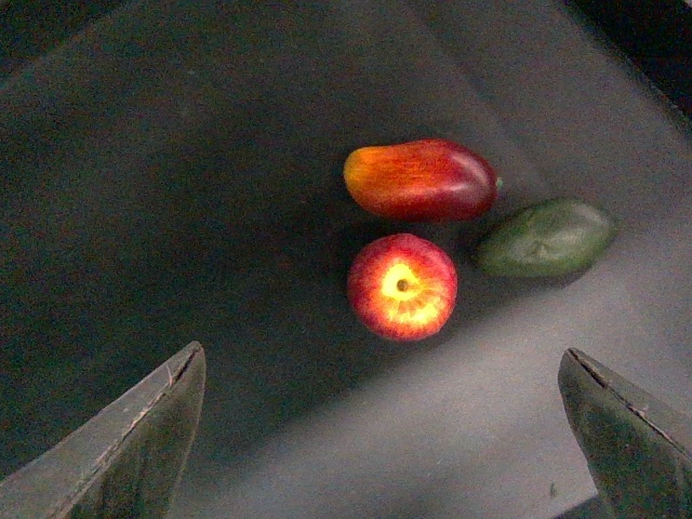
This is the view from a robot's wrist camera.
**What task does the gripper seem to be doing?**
Reaching to pick up fruit

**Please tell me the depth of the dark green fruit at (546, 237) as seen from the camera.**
~300mm.

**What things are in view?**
Three pieces of fruit, a grey surface and two gripper fingers

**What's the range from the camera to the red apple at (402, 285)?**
~288mm.

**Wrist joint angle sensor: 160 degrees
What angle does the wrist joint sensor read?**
The wrist joint sensor reads 160 degrees.

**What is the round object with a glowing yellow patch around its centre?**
A red apple

